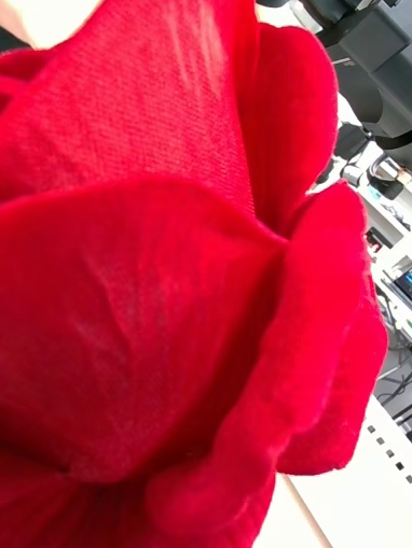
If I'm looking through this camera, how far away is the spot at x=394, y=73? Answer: around 20.8 cm
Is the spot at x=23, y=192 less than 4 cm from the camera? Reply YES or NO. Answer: NO
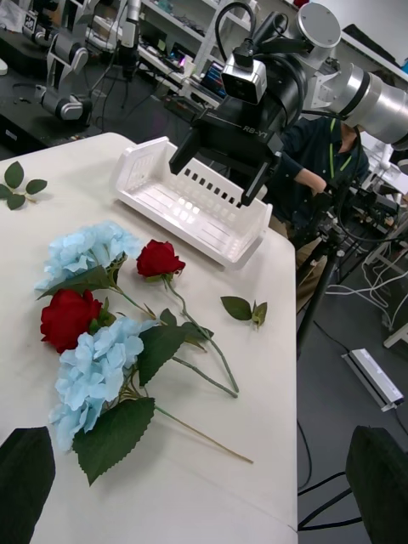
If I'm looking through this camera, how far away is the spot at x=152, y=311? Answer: around 57.4 cm
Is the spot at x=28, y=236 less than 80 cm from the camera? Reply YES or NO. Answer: YES
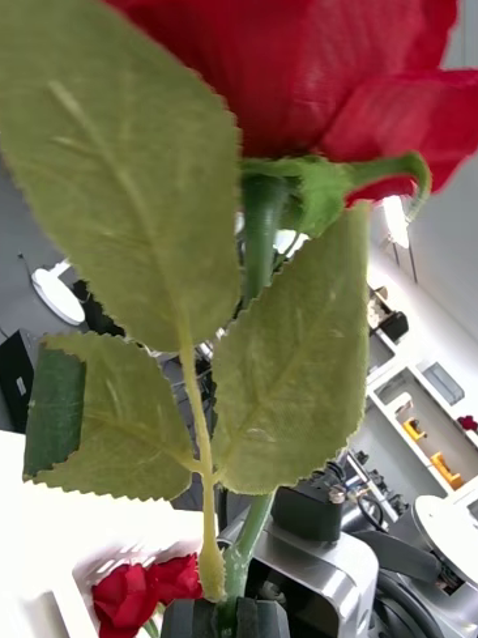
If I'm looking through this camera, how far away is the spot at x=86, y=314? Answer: around 366.0 cm
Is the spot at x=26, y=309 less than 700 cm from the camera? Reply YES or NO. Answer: YES
